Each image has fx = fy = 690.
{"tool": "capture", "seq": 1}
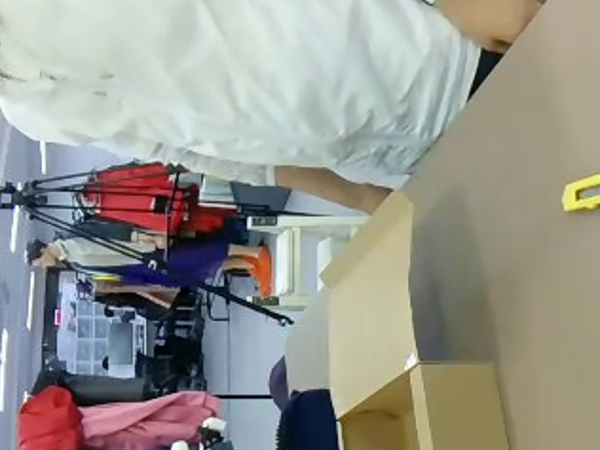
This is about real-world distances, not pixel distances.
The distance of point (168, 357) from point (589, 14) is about five hundred ninety-five centimetres.
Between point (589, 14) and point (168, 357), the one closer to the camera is point (589, 14).
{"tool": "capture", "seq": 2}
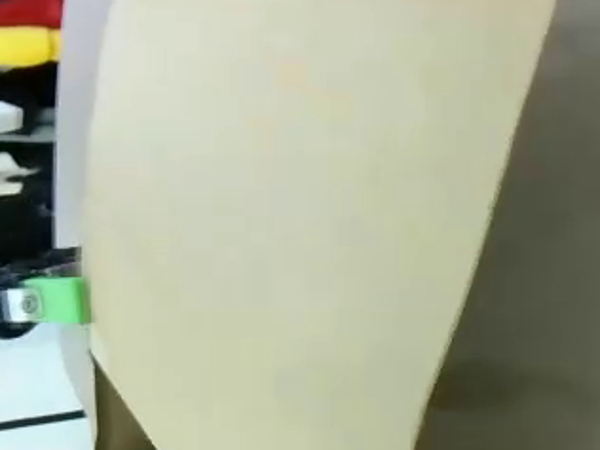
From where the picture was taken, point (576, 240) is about nineteen centimetres away.
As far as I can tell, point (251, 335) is eighteen centimetres from the camera.
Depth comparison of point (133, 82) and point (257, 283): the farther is point (133, 82).
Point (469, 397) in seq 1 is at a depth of sixty-three centimetres.
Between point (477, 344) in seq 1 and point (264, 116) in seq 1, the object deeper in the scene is point (264, 116) in seq 1.
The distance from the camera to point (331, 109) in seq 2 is sixteen centimetres.
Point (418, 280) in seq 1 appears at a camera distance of eighty-three centimetres.
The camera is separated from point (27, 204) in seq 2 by forty-two centimetres.
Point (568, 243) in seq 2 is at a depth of nineteen centimetres.
